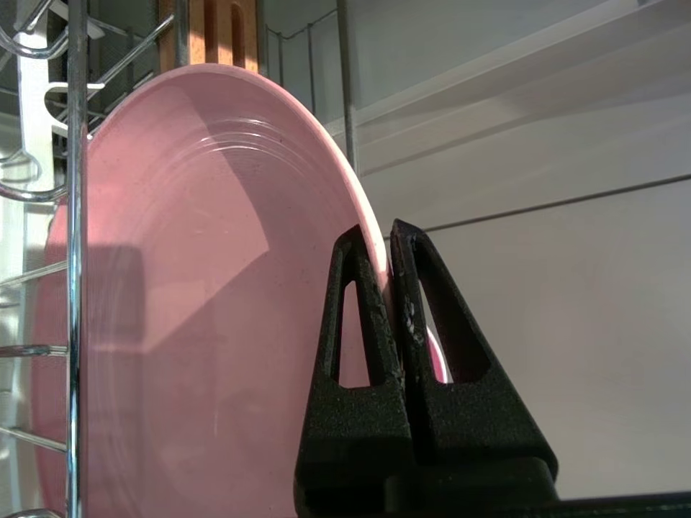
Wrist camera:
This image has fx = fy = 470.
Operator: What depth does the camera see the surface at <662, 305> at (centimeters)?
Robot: It's 27.2 cm away.
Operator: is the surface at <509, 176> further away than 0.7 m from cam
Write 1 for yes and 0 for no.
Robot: 0
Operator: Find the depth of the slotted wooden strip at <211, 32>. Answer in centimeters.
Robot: About 23.3 cm from the camera.
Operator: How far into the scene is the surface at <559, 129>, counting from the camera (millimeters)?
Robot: Maybe 315 mm.
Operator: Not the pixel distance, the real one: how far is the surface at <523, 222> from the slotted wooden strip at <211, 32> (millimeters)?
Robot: That's roughly 235 mm.
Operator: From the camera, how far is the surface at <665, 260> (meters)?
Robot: The surface at <665, 260> sits about 0.272 m away.
